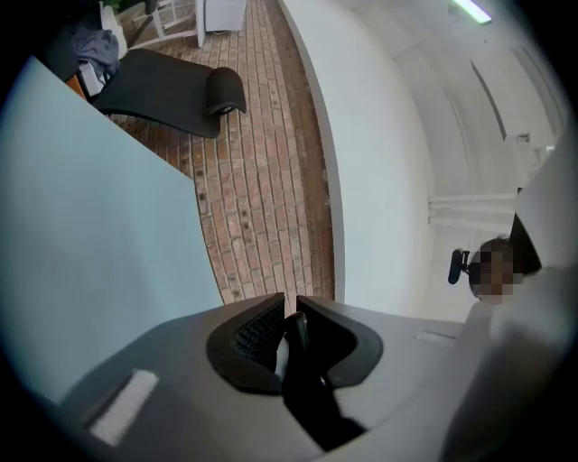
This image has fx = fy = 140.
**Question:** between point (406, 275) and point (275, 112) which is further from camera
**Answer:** point (406, 275)

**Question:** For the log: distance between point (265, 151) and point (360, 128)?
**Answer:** approximately 572 mm

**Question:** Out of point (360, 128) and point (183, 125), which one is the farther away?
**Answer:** point (360, 128)

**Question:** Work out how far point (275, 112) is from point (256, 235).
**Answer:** approximately 669 mm

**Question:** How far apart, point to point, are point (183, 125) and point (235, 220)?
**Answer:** approximately 429 mm

